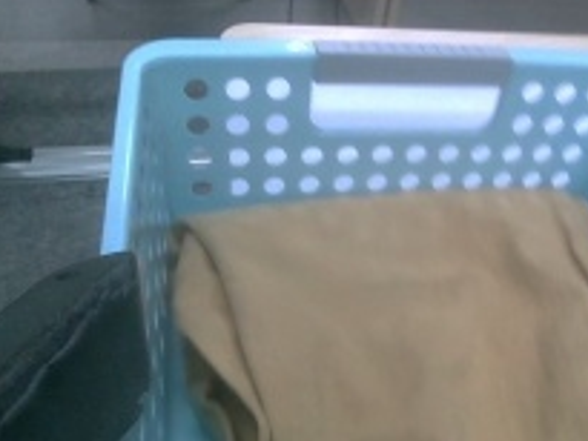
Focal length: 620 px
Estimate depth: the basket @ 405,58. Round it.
9 inches
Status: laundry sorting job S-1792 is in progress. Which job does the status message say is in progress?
The job in progress is S-1792.
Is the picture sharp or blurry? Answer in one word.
Blurry
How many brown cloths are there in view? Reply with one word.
One
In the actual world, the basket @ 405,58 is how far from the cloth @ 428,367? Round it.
5 inches
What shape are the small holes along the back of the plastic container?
Round or slightly oval
